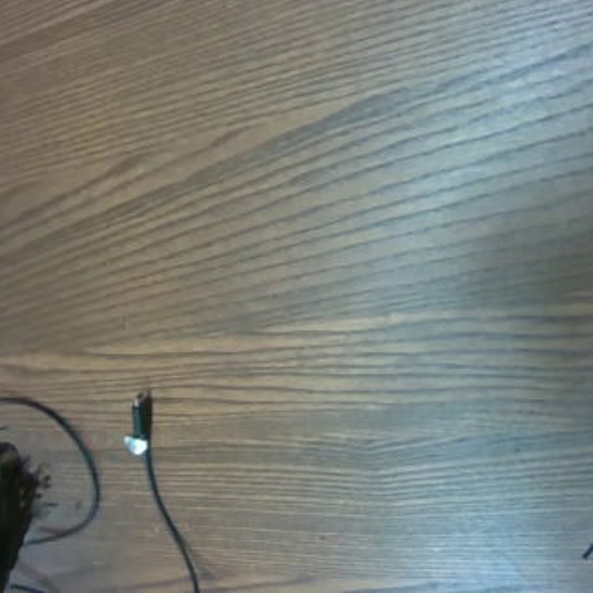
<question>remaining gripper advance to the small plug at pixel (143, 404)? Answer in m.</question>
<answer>I'd say 0.248 m.</answer>
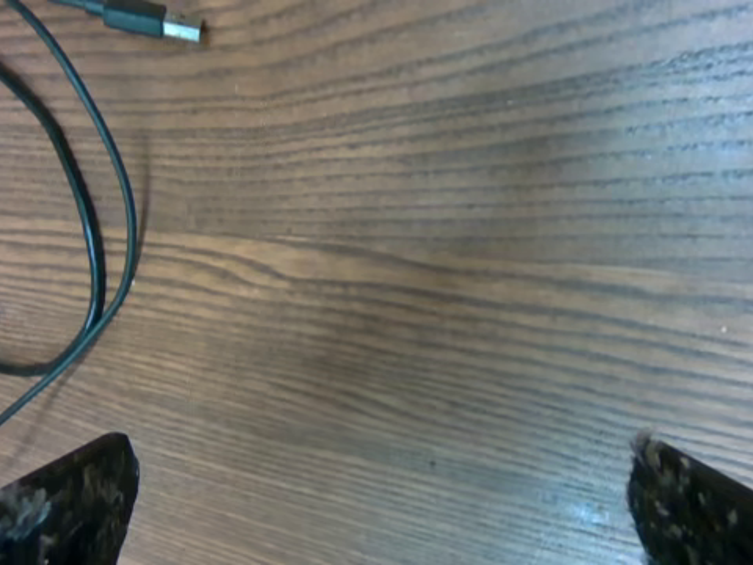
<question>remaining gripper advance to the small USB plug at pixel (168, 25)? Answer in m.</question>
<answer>I'd say 0.127 m.</answer>
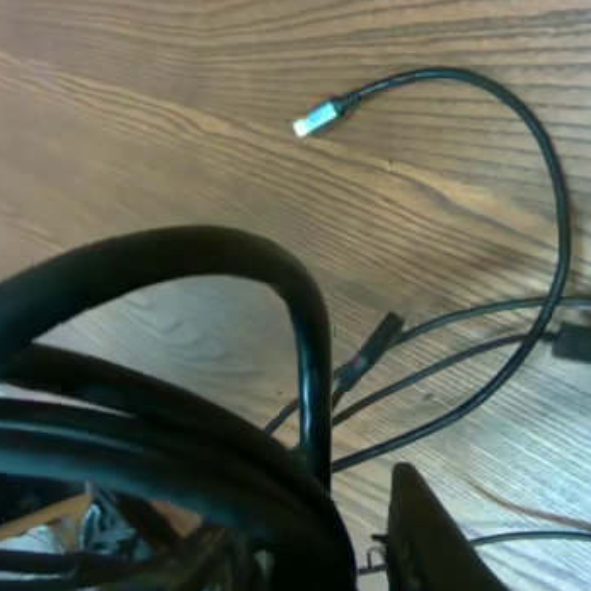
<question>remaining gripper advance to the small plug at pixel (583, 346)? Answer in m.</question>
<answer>I'd say 0.136 m.</answer>
